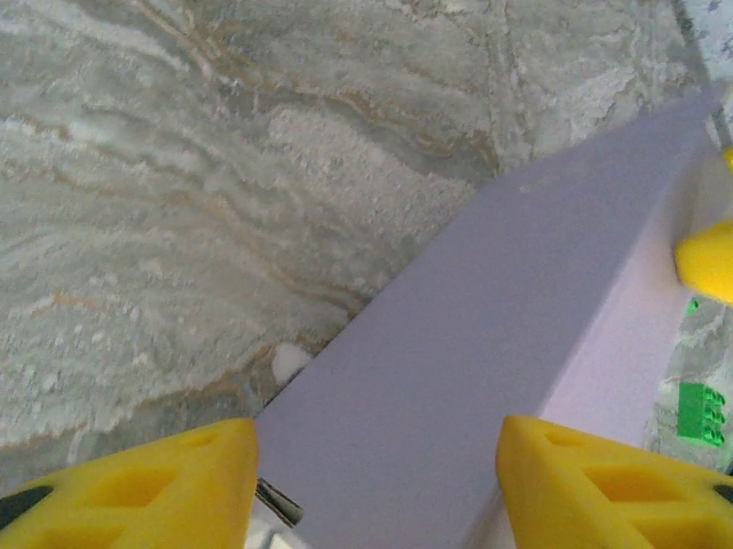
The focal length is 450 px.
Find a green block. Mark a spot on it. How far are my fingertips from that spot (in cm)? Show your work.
Where the fingertips would meet: pixel (378, 443), depth ~ 9.3 cm
Green block: pixel (701, 418), depth ~ 37.8 cm
Forward = object depth - fingertip depth = 37.8 - 9.3 = 28.5 cm
Right of the fingertips ~ 27.9 cm
Down from the fingertips ~ 8.7 cm
Total distance = sqrt(forward**2 + right**2 + down**2) = sqrt(28.5**2 + 27.9**2 + 8.7**2) = 40.8 cm
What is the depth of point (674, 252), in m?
0.145
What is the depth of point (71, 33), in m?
0.190
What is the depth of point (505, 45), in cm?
34.3
